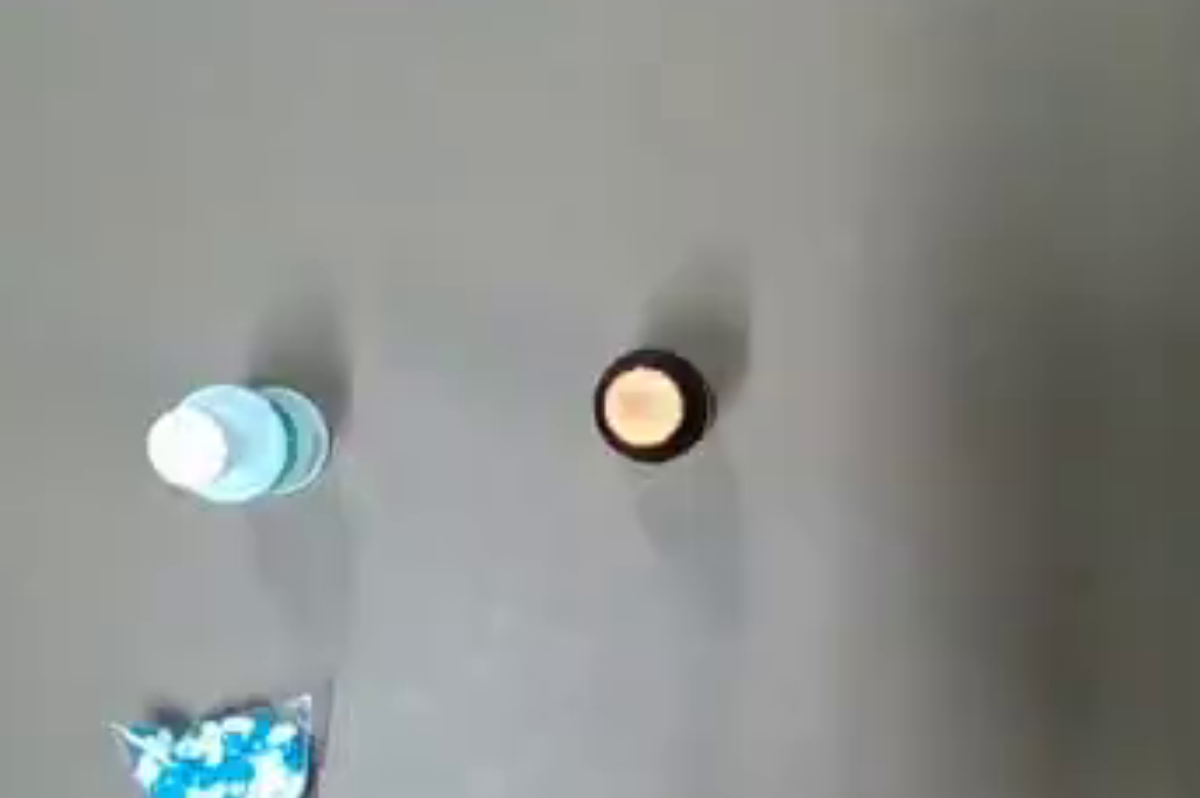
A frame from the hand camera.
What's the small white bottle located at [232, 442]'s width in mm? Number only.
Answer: 45
